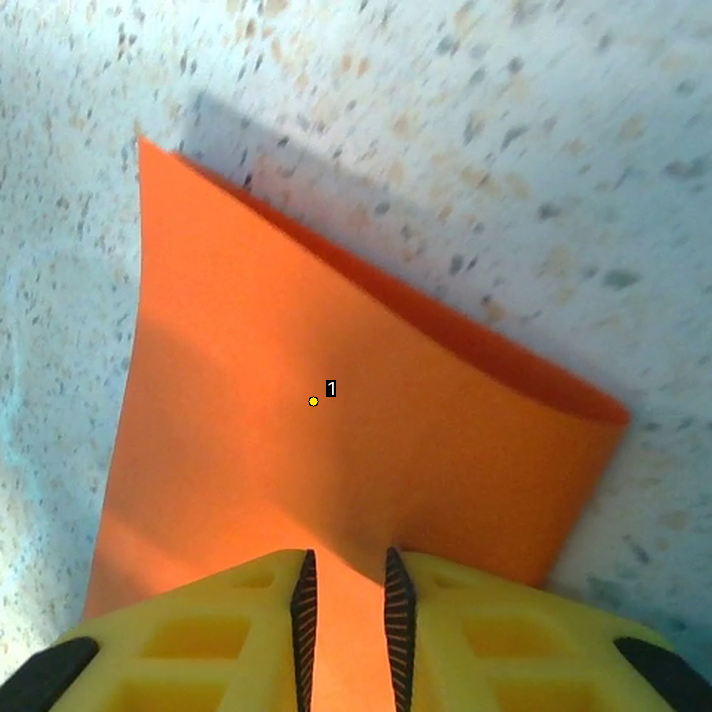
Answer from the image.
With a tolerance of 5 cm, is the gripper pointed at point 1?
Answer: yes
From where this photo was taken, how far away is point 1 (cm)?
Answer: 9.6 cm
